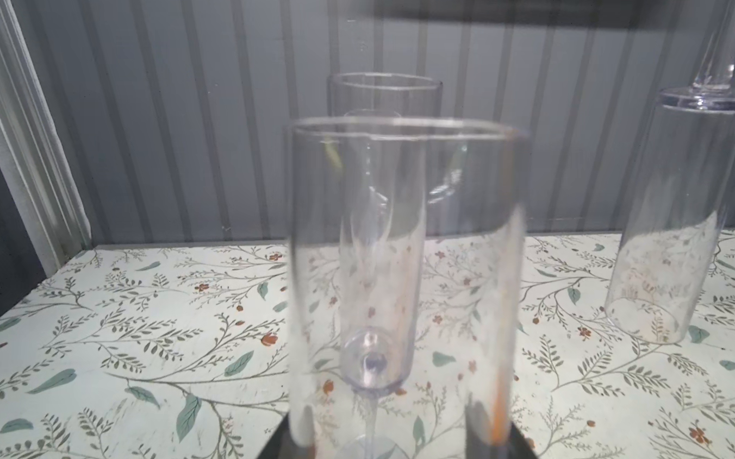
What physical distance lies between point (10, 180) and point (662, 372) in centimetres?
74.7

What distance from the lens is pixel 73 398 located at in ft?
1.056

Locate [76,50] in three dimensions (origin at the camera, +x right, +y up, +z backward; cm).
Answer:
(-34.7, 20.3, -46.1)

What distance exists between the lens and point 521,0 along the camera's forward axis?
438 millimetres

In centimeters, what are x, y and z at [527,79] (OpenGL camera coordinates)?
(22.2, 19.4, -48.1)

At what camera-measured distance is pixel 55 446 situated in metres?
0.287

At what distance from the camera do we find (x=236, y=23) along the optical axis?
449 mm

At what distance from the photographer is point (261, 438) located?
11.21 inches

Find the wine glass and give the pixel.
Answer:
[403,285]

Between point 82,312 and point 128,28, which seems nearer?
point 82,312

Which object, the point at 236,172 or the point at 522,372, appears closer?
the point at 522,372

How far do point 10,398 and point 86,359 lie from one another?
0.167 feet

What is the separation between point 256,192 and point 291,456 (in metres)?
0.500

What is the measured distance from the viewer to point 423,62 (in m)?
0.470

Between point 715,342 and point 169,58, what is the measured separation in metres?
0.680

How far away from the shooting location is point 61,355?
362 mm

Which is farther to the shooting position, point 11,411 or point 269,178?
point 269,178

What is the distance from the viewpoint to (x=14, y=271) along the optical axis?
19.31 inches
